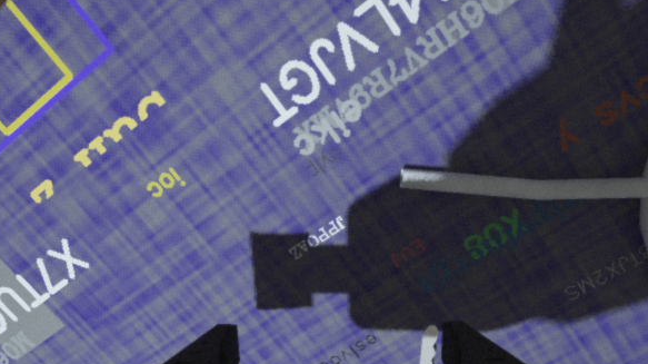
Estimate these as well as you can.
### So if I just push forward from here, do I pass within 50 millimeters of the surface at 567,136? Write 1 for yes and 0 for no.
0

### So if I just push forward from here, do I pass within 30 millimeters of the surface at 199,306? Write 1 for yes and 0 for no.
0

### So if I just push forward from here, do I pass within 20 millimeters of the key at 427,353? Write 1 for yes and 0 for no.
0

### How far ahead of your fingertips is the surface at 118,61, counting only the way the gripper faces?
2.4 centimeters

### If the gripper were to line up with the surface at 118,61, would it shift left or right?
left

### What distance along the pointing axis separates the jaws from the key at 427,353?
2.0 centimeters

